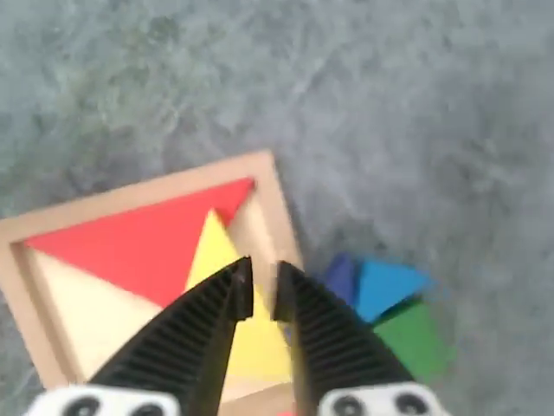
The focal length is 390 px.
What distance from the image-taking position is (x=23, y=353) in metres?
0.176

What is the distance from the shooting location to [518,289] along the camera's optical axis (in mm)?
202

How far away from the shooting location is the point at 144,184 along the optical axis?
0.169m

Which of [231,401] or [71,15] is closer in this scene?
[71,15]

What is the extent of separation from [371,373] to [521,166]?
16.0 centimetres

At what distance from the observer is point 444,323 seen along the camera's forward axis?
200 mm

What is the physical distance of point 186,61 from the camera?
6.68 inches

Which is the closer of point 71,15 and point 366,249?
point 71,15

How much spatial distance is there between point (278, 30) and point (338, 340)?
0.135m

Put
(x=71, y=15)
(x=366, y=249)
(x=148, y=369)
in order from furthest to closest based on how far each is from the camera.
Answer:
(x=366, y=249) → (x=71, y=15) → (x=148, y=369)

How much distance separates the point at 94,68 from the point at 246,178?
0.077 m

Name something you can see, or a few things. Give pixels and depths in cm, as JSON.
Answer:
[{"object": "tray", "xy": [26, 261], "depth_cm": 16.9}, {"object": "red triangle", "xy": [139, 243], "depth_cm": 16.9}, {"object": "yellow triangle", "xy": [247, 342], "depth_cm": 17.9}]

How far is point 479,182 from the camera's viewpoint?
0.631 feet

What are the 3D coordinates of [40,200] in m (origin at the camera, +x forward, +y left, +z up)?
(0.170, 0.100, 0.001)

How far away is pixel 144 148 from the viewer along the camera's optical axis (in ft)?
0.564

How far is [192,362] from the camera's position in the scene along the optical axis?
3.29 inches

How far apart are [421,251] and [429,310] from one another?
31mm

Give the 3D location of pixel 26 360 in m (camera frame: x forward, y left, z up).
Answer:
(0.177, 0.110, -0.070)
